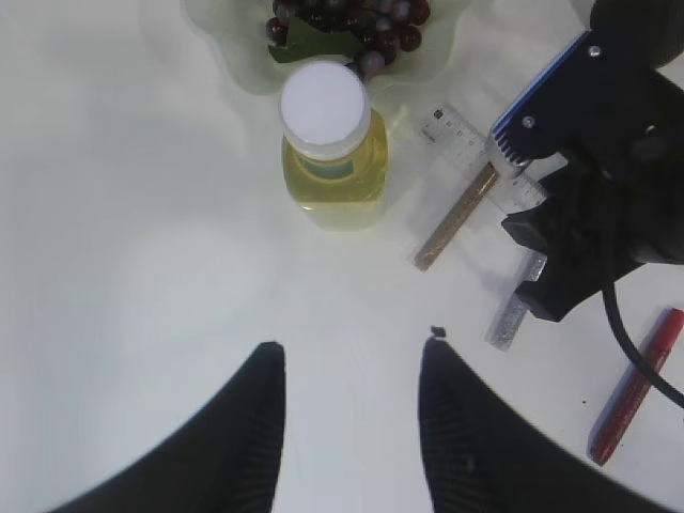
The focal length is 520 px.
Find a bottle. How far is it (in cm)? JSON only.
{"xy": [336, 155], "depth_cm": 23.9}
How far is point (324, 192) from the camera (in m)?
0.29
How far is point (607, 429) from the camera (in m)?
0.40
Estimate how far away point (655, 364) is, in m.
0.39
